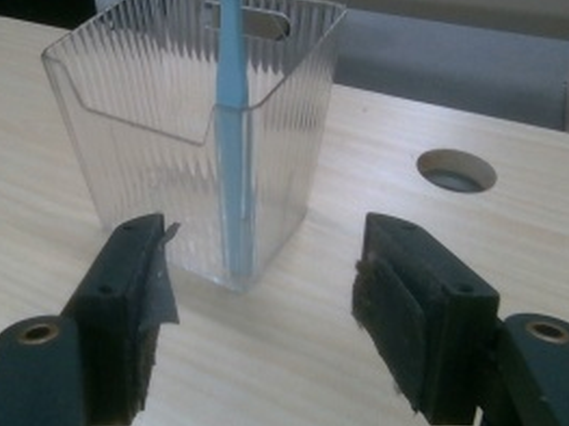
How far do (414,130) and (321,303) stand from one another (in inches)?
7.04

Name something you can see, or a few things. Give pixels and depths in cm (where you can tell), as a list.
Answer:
- ribbed clear container (197, 143)
- blue stick (230, 122): 16.3 cm

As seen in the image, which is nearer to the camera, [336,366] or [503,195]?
[336,366]

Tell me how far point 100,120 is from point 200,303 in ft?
0.319

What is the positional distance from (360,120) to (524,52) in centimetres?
192.5

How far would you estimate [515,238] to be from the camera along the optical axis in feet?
0.889

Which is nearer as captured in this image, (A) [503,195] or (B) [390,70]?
(A) [503,195]

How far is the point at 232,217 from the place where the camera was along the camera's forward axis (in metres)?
0.195

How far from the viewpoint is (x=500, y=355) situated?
7.3 cm

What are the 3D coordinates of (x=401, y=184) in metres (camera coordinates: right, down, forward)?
(0.071, -0.017, 0.304)

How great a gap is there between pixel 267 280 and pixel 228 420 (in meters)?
0.075

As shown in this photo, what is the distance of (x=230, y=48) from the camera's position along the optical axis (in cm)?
15.3

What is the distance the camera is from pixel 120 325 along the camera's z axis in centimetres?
6.8

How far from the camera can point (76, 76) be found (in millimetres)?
210

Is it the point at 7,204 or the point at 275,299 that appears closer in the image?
the point at 275,299

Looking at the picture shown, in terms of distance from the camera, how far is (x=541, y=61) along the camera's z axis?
191.9 centimetres

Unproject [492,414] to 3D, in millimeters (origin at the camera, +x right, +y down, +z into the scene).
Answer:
(31, 30, 75)

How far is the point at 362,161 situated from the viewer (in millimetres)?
321
